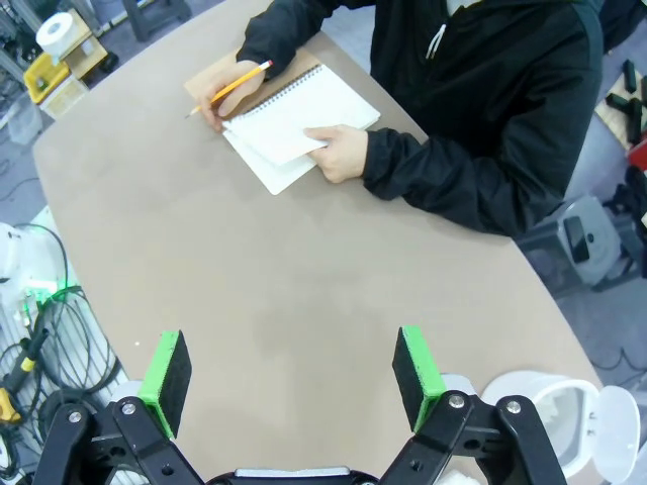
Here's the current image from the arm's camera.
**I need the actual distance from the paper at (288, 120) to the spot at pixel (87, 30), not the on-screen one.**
1.611 m

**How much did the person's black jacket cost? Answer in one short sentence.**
I can't tell the jacket's price from the photo.

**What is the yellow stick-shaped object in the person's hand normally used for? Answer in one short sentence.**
It is a pencil, normally used for writing or drawing.

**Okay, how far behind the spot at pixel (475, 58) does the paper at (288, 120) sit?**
0.127 m

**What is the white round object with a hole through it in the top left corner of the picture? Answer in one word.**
Roll

